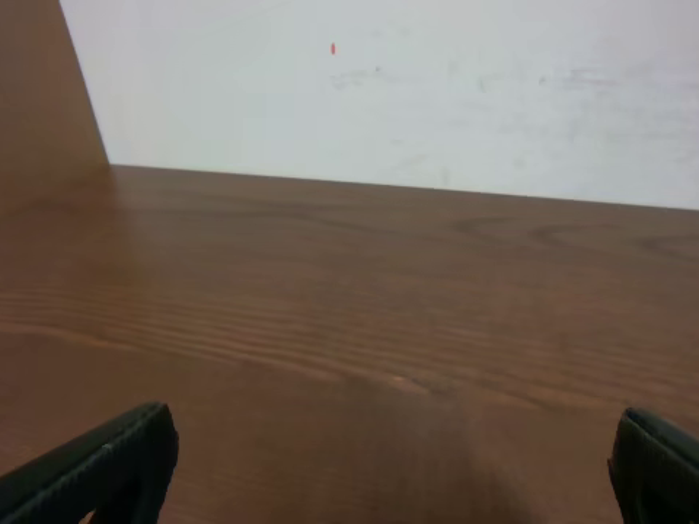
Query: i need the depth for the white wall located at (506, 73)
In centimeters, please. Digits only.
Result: 52.3
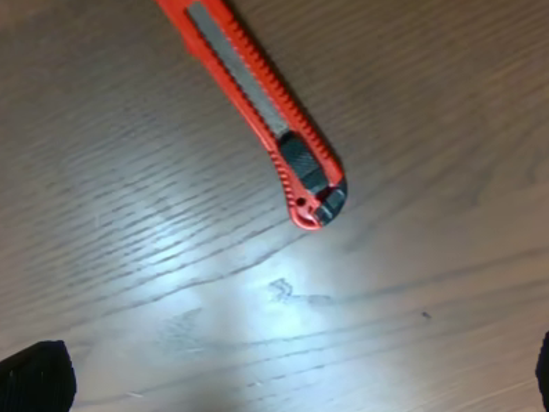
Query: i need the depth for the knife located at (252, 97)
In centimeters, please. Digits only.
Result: 22.0
